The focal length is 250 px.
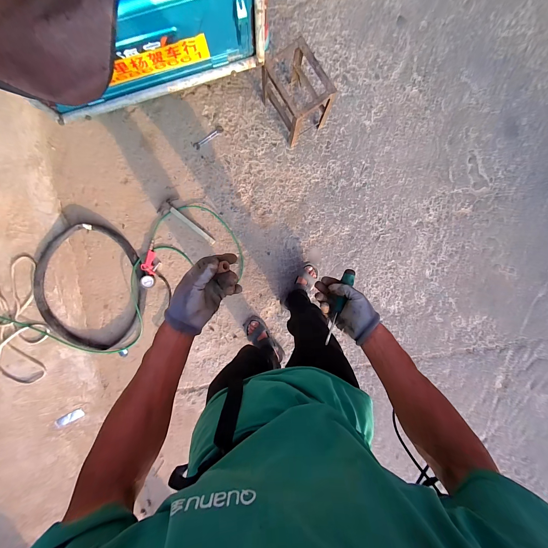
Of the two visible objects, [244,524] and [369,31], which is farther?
[369,31]

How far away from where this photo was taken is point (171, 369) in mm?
411

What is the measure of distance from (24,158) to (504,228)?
255.7 cm

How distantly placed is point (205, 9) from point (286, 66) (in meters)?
0.694

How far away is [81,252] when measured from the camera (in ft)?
4.383

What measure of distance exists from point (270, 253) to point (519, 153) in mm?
1443

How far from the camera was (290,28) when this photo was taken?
1265mm

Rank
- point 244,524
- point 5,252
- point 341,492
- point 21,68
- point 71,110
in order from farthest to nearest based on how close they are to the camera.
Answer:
point 5,252
point 71,110
point 21,68
point 341,492
point 244,524

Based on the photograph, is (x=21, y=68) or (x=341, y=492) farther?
(x=21, y=68)

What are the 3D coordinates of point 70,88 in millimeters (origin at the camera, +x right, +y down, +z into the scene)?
(-604, -555, 736)

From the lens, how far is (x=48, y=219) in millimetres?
1304

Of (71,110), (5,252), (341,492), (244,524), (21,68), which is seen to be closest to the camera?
(244,524)

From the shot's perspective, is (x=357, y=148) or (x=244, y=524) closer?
(x=244, y=524)

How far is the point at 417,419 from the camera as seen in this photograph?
15.71 inches

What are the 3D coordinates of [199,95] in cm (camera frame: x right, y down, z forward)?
(-38.8, -94.0, 128.7)

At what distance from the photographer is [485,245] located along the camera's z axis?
1.351m

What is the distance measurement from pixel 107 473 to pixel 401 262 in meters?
1.405

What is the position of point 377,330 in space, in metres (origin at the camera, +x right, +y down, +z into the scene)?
(0.201, 0.109, 0.479)

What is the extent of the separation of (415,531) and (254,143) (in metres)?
1.432

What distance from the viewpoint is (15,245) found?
1.271 meters

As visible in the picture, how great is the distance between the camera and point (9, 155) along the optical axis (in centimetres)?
124.0

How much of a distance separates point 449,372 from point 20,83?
7.043 feet

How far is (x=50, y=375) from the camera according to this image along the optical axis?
1.282 meters
